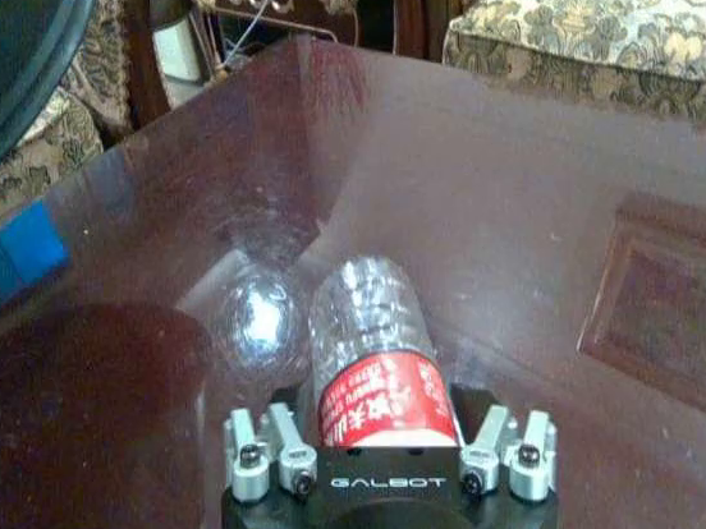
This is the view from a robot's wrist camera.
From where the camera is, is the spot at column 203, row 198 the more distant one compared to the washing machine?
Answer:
I can't tell, because I don't see any washing machine.
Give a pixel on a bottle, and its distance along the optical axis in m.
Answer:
column 372, row 363, 0.174m
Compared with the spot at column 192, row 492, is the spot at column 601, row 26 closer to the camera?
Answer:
Nope.
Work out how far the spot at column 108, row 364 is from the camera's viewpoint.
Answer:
The spot at column 108, row 364 sits about 0.295m away.
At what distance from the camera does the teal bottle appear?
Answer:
No teal bottle in view, so I can't say.
